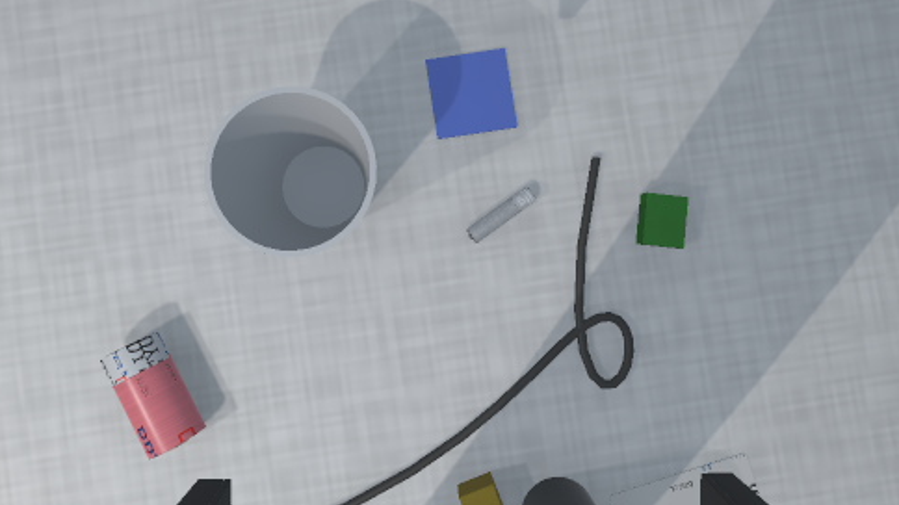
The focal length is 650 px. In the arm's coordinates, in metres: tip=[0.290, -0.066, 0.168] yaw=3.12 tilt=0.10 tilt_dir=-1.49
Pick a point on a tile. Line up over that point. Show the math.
Tile: pixel (470, 93)
Spot straight below the gripper: (443, 331)
Offset right in the image: about 0.017 m
Offset up in the image: about 0.142 m
Image right, in the arm's axes = (cos(yaw), sin(yaw)) = (cos(3.12), sin(3.12)) = (-1.000, 0.022)
Image up, in the arm's axes = (-sin(yaw), cos(yaw)) = (-0.022, -1.000)
Move = offset right * image right + offset up * image up = 0.017 * (-1.000, 0.022) + 0.142 * (-0.022, -1.000) = (-0.020, -0.142) m
Goal = tip + move = (0.290, -0.066) + (-0.020, -0.142) = (0.270, -0.208) m
Distance to move = sqrt((-0.020)^2 + (-0.142)^2) = 0.143 m
Lined up to begin with (within 0.02 m)? 0.143 >= 0.02, so no
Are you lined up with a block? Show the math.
Block: pixel (662, 220)
Spot straight below the gripper: (443, 331)
Offset right in the image: about 0.129 m
Offset up in the image: about 0.066 m
Image right, in the arm's axes = (cos(yaw), sin(yaw)) = (cos(3.12), sin(3.12)) = (-1.000, 0.022)
Image up, in the arm's axes = (-sin(yaw), cos(yaw)) = (-0.022, -1.000)
Move = offset right * image right + offset up * image up = 0.129 * (-1.000, 0.022) + 0.066 * (-0.022, -1.000) = (-0.130, -0.063) m
Goal = tip + move = (0.290, -0.066) + (-0.130, -0.063) = (0.160, -0.129) m
Distance to move = sqrt((-0.130)^2 + (-0.063)^2) = 0.144 m
Lined up (within 0.02 m)? 0.144 >= 0.02, so no
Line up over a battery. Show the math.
Battery: pixel (500, 214)
Spot straight below the gripper: (443, 331)
Offset right in the image: about 0.034 m
Offset up in the image: about 0.070 m
Image right, in the arm's axes = (cos(yaw), sin(yaw)) = (cos(3.12), sin(3.12)) = (-1.000, 0.022)
Image up, in the arm's axes = (-sin(yaw), cos(yaw)) = (-0.022, -1.000)
Move = offset right * image right + offset up * image up = 0.034 * (-1.000, 0.022) + 0.070 * (-0.022, -1.000) = (-0.036, -0.069) m
Goal = tip + move = (0.290, -0.066) + (-0.036, -0.069) = (0.254, -0.135) m
Distance to move = sqrt((-0.036)^2 + (-0.069)^2) = 0.078 m
Lined up to begin with (within 0.02 m)? 0.078 >= 0.02, so no
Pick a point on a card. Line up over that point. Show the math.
Card: pixel (673, 502)
Spot straight below the gripper: (443, 331)
Offset right in the image: about 0.136 m
Offset up in the image: about -0.101 m
Image right, in the arm's axes = (cos(yaw), sin(yaw)) = (cos(3.12), sin(3.12)) = (-1.000, 0.022)
Image up, in the arm's axes = (-sin(yaw), cos(yaw)) = (-0.022, -1.000)
Move = offset right * image right + offset up * image up = 0.136 * (-1.000, 0.022) + (-0.101) * (-0.022, -1.000) = (-0.134, 0.104) m
Goal = tip + move = (0.290, -0.066) + (-0.134, 0.104) = (0.156, 0.038) m
Distance to move = sqrt((-0.134)^2 + 0.104^2) = 0.170 m
Lined up to begin with (within 0.02 m)? 0.170 >= 0.02, so no
